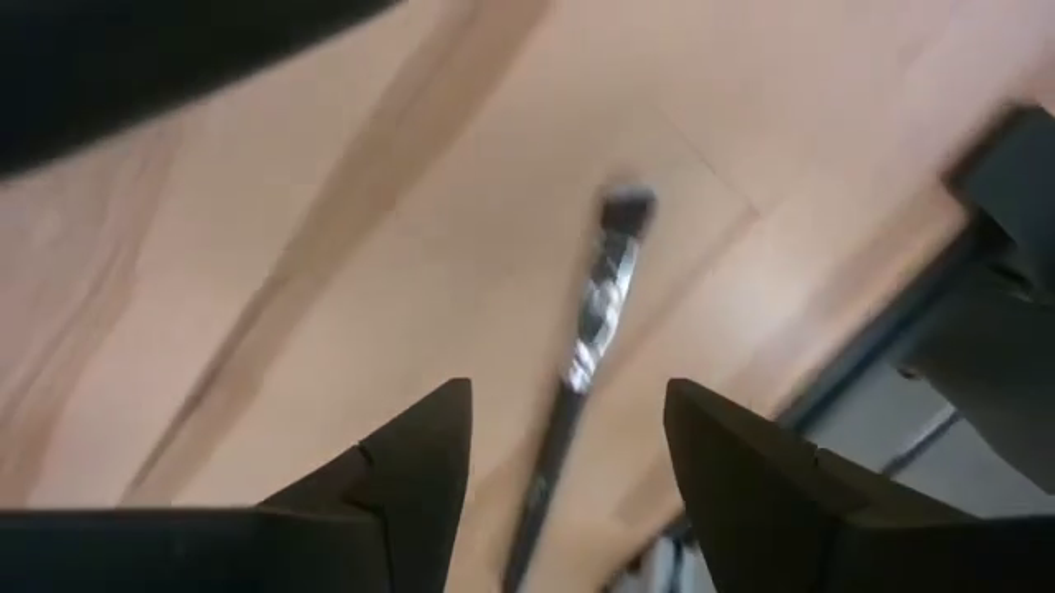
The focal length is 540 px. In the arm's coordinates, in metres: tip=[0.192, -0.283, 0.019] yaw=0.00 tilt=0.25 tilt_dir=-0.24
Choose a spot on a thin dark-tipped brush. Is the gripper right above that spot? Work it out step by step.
Thin dark-tipped brush: at (589, 322)
Where the gripper would land: (542, 332)
Offset right in the image ≈ 0.012 m
Offset up in the image ≈ 0.002 m
Image right, in the arm's axes = (cos(yaw), sin(yaw)) = (cos(0.00), sin(0.00)) = (1.000, 0.000)
Image up, in the arm's axes = (-sin(yaw), cos(yaw)) = (0.000, 1.000)
Move = offset right × image right + offset up × image up = 0.012 × (1.000, 0.000) + 0.002 × (0.000, 1.000) = (0.012, 0.002) m
Goal = tip + move = (0.192, -0.283) + (0.012, 0.002) = (0.204, -0.281) m
Length of the move = √(0.012² + 0.002²) = 0.012 m
Lined up (within 0.02 m)? 0.012 < 0.02, so yes
